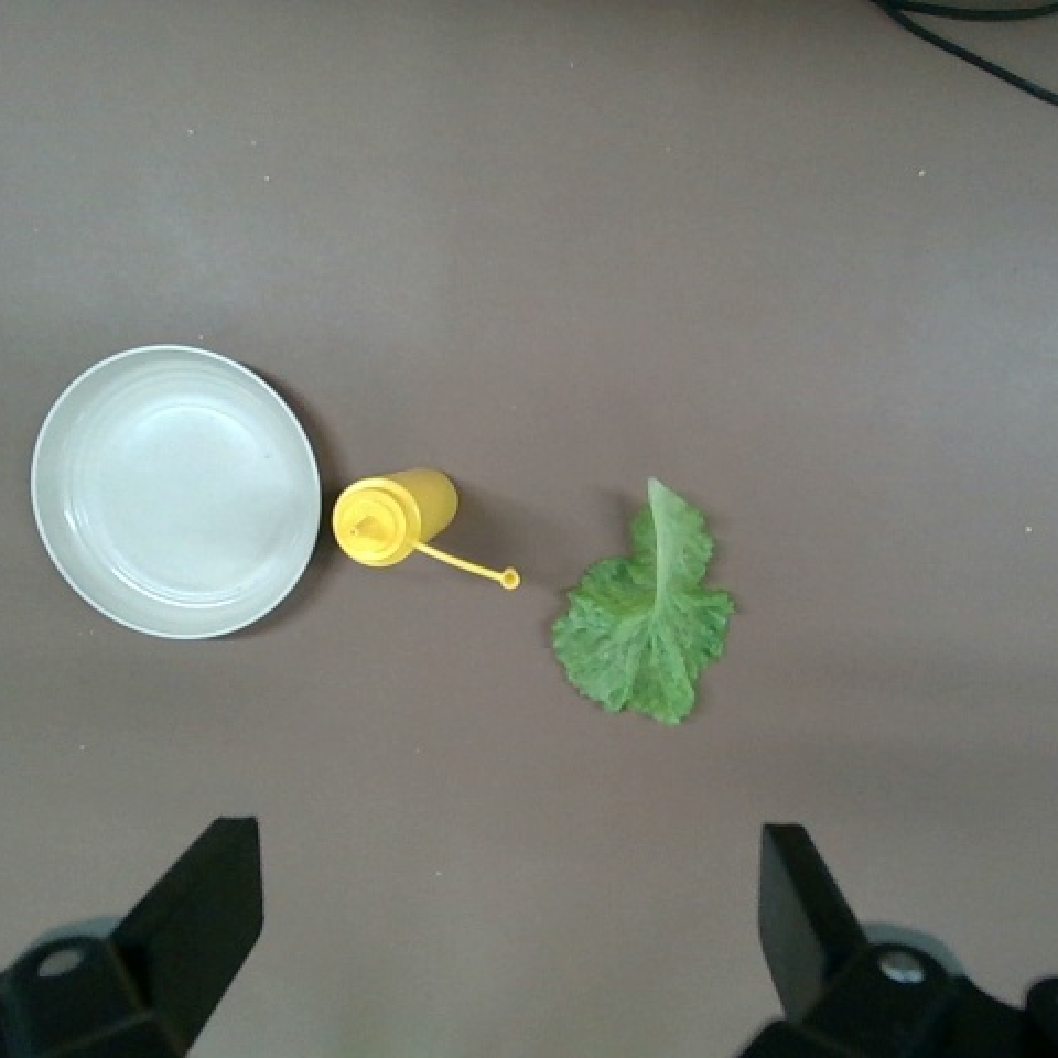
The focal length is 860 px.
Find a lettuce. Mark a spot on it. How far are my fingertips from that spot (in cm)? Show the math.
Where the fingertips would meet: pixel (517, 843), depth ≈ 16.4 cm
Lettuce: pixel (646, 620), depth ≈ 57.7 cm
Ahead = object depth - fingertip depth = 57.7 - 16.4 = 41.3 cm
Right of the fingertips ≈ 6.0 cm
Down from the fingertips ≈ 0.0 cm
Distance = √(ahead² + right² + down²) = √(41.3² + 6.0² + 0.0²) = 41.7 cm
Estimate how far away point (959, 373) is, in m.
0.571
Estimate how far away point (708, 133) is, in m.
0.554
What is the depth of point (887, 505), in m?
0.585
